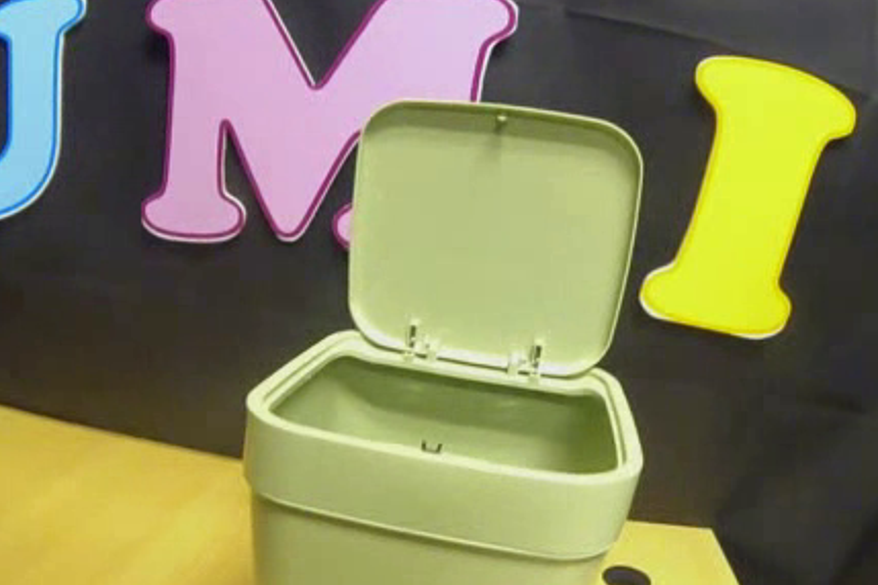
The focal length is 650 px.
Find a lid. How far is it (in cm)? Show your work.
Position in the image: (494, 185)
Endpoints: (353, 217), (629, 253)
Span in pixels = sqrt((629 - 353)**2 + (253 - 217)**2) = 278 px
Real span ~ 19.1 cm
Distance from the camera = focal length * real span / span in pixels = 650 * 19.1 / 278 = 44.7 cm
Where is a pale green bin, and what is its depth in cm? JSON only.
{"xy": [439, 430], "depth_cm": 49.5}
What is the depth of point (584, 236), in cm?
40.5
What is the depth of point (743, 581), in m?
0.710
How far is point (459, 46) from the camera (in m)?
0.493
